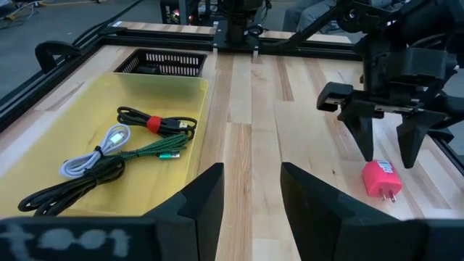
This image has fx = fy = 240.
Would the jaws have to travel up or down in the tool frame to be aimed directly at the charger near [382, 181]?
You'd move down.
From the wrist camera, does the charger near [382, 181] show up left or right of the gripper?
Hmm, right.
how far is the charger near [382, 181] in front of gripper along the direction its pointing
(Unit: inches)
6.4 in along the approach axis.
